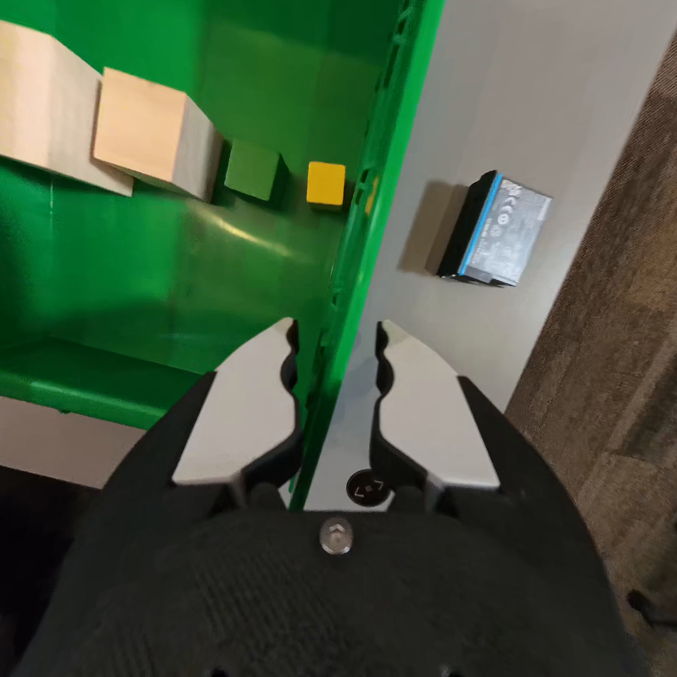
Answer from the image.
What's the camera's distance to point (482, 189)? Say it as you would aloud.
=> Sixteen centimetres
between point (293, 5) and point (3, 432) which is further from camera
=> Point (3, 432)
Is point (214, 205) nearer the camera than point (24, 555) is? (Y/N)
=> Y
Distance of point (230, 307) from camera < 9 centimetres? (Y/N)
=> N
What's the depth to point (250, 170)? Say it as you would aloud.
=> Fifteen centimetres
